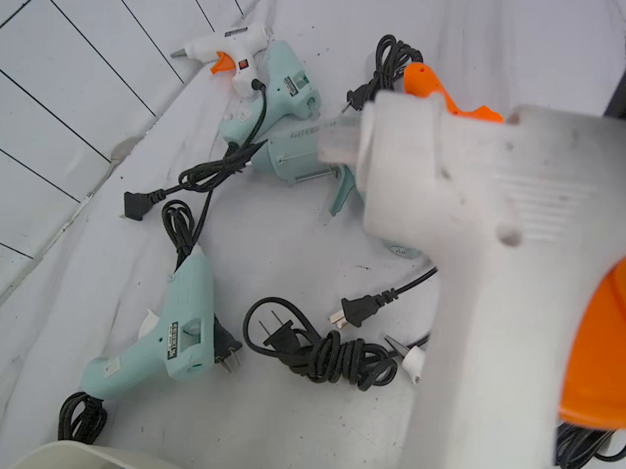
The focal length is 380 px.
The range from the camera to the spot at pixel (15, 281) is 0.446 m.
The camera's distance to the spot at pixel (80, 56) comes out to 0.460 m.
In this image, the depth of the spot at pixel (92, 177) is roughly 0.489 m.
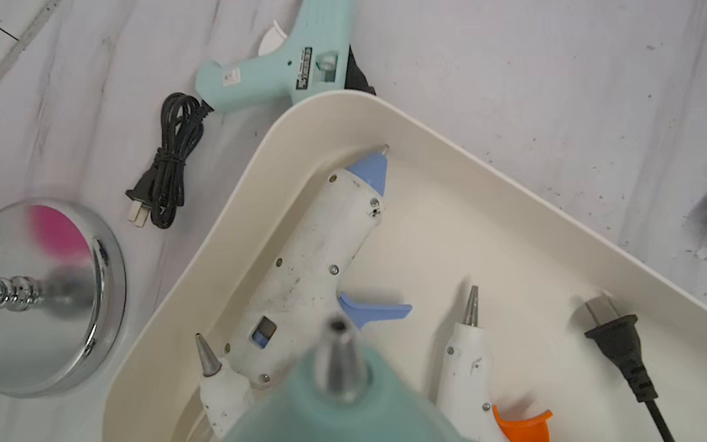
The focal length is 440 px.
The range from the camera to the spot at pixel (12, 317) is 0.319 m.
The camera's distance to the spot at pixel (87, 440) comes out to 0.317 m.
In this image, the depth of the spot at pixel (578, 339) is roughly 0.276 m.
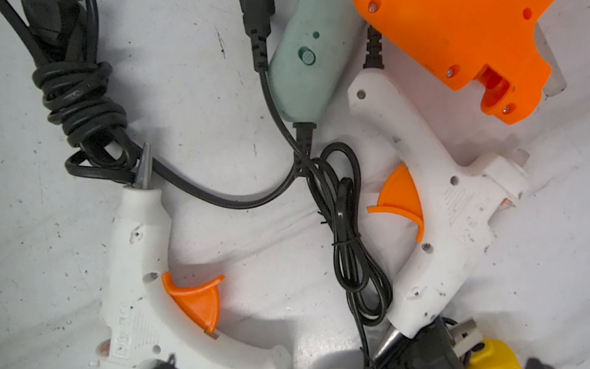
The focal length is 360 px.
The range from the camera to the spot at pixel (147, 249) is 0.209 m.
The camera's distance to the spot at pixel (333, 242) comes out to 0.211 m.
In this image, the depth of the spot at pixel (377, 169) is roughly 0.204 m.
